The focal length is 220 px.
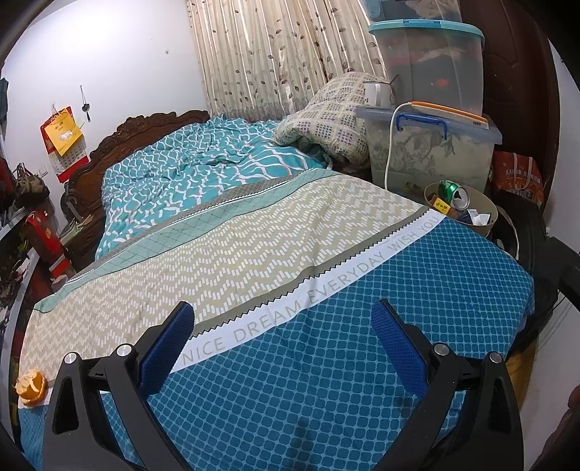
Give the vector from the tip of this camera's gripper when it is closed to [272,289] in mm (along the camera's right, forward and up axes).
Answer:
(-18, 185, -30)

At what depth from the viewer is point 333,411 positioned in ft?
0.546

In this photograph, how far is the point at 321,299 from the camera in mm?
284

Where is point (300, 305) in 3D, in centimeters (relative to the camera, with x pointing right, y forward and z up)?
(2.0, 27.8, -7.9)

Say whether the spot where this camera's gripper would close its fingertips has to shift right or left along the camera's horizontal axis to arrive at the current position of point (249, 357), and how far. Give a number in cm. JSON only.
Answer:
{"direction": "left", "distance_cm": 4.1}

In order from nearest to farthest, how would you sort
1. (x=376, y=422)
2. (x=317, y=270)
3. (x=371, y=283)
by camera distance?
(x=376, y=422), (x=371, y=283), (x=317, y=270)

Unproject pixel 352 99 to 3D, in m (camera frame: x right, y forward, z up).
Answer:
(0.256, 0.687, 0.549)

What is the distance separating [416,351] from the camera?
66 mm

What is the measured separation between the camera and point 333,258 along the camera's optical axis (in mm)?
344

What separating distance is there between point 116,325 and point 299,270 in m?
0.344

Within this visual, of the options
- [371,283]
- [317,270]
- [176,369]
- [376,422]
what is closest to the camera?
[376,422]

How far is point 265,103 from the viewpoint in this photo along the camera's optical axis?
154.4 centimetres

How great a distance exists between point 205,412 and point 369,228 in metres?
0.380

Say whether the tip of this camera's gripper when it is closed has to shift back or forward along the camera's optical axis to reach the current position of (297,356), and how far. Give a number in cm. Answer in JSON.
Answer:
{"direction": "forward", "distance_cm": 9.2}

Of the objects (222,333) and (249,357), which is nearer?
(249,357)

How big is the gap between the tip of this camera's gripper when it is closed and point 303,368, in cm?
12.8

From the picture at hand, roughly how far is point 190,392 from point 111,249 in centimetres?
56.9

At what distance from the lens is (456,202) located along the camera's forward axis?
1.254 ft

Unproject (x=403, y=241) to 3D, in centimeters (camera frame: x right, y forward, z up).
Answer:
(19.8, 33.7, 0.5)

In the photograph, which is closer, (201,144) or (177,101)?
(201,144)

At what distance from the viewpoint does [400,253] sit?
1.041 feet

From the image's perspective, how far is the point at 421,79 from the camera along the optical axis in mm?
412

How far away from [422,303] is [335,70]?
1.392 metres

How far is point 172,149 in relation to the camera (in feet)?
5.421

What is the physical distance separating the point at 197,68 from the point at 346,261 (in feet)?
8.606

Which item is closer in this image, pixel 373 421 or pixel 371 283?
pixel 373 421

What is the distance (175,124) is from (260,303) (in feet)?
7.434
